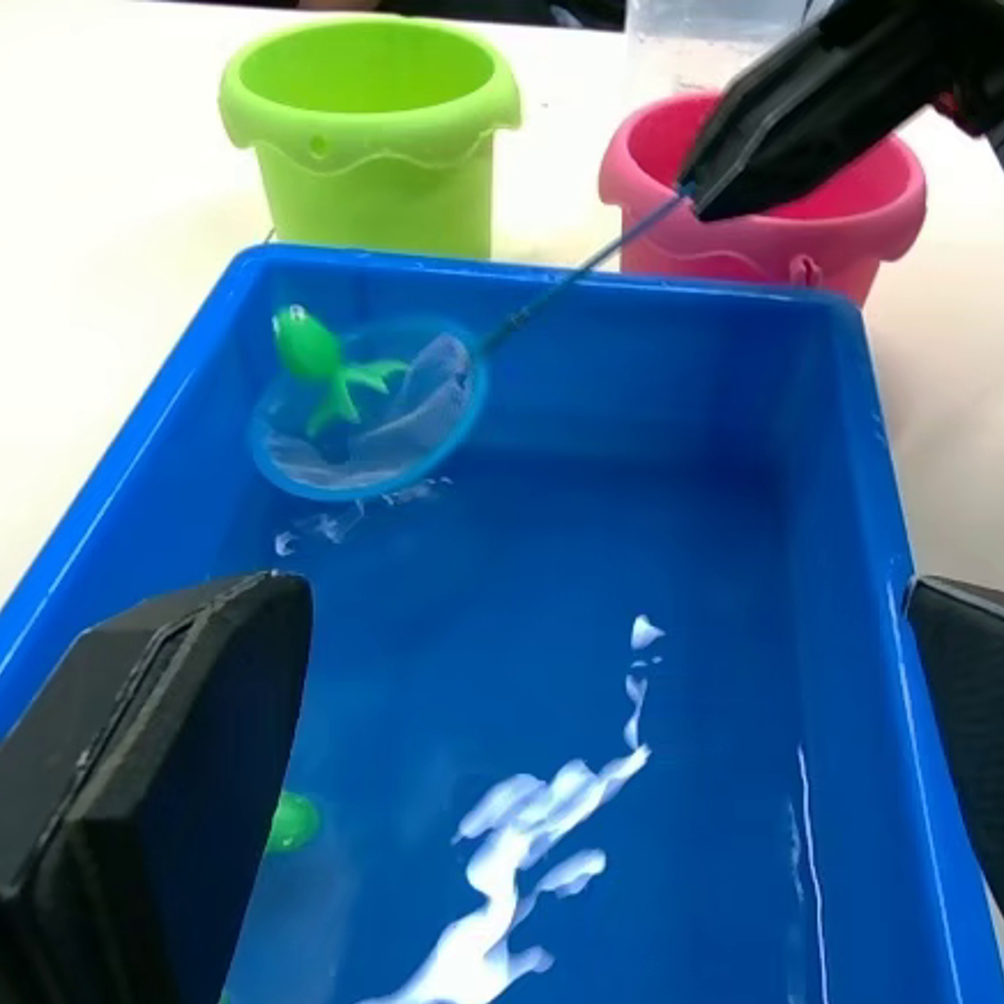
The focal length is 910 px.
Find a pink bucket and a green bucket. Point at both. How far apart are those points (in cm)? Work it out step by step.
Pink bucket: at (827, 240), depth ≈ 27.2 cm
Green bucket: at (351, 183), depth ≈ 30.6 cm
Offset in the image plane ≈ 15.5 cm
Depth offset = 30.6 - 27.2 = 3.4 cm
Total distance = √(offset in the image plane² + depth offset²) = √(15.5² + 3.4²) = 15.9 cm
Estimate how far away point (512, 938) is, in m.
0.202
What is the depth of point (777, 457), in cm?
29.7
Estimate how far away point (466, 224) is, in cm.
33.6
